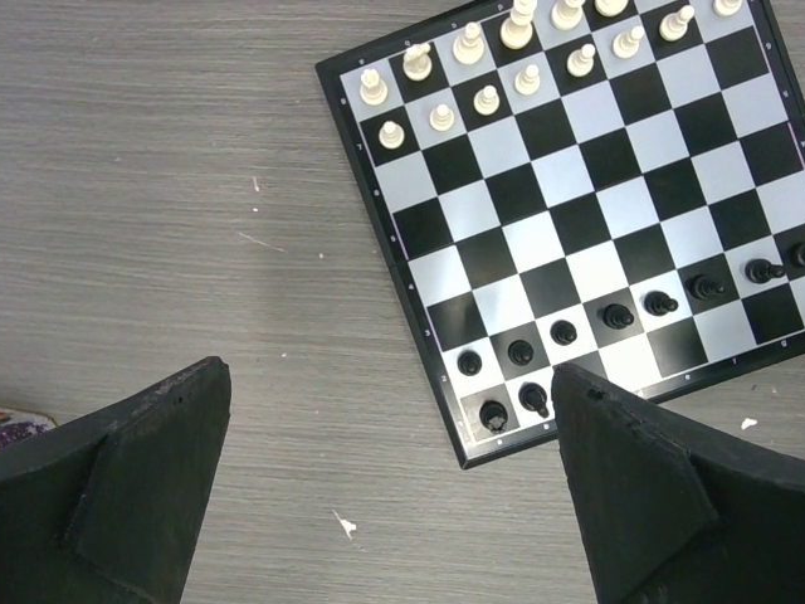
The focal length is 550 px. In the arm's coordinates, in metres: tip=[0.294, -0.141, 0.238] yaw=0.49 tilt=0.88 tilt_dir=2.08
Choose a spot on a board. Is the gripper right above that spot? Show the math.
Board: at (637, 179)
Spot straight below the gripper: (404, 334)
Gap right in the image: about 0.148 m
Gap up in the image: about 0.099 m
Image right, in the arm's axes = (cos(yaw), sin(yaw)) = (cos(0.49), sin(0.49)) = (0.882, 0.471)
Image up, in the arm's axes = (-sin(yaw), cos(yaw)) = (-0.471, 0.882)
Move = gap right * image right + gap up * image up = 0.148 * (0.882, 0.471) + 0.099 * (-0.471, 0.882) = (0.084, 0.157) m
New position = tip + move = (0.294, -0.141) + (0.084, 0.157) = (0.378, 0.016) m
Length of the move = sqrt(0.084^2 + 0.157^2) = 0.178 m
Lined up (within 0.02 m)? 0.178 >= 0.02, so no
